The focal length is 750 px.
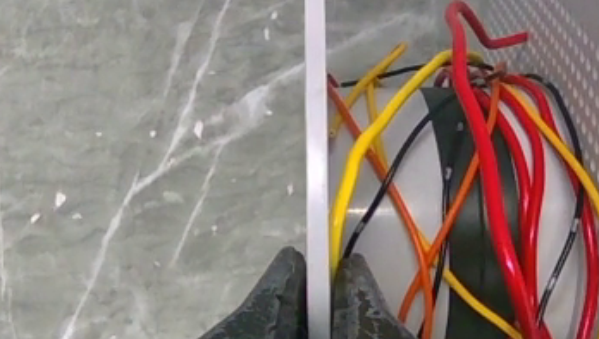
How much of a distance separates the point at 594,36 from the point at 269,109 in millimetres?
197

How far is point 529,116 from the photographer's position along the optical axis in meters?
0.169

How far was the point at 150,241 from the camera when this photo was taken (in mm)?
338

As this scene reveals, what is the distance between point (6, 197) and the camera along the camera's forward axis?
331 mm

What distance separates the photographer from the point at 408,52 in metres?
0.345

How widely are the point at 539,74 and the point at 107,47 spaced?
0.206 meters

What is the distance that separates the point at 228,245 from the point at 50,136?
0.296ft

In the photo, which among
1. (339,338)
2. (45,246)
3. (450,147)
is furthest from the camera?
(45,246)

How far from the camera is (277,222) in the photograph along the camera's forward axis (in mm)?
342

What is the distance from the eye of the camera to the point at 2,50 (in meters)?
0.329

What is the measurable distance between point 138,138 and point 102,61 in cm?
3.7

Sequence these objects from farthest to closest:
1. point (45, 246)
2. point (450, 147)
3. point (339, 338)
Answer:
point (45, 246) → point (450, 147) → point (339, 338)

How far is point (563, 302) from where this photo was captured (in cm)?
15.8

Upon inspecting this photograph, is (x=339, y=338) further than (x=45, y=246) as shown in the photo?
No

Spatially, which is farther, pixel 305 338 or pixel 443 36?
pixel 443 36

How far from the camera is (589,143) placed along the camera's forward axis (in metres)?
0.159

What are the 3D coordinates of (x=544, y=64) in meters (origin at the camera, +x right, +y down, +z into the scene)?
(0.063, -0.027, 0.187)

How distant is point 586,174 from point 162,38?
22.4 cm

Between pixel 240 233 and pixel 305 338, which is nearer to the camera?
pixel 305 338

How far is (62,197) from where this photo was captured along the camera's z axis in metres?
0.334

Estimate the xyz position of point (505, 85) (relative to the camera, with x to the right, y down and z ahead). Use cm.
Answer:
(5.0, -2.0, 17.7)

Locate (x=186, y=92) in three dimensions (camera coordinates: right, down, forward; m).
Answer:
(-0.049, -0.034, 0.337)

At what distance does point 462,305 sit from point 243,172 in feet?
0.614
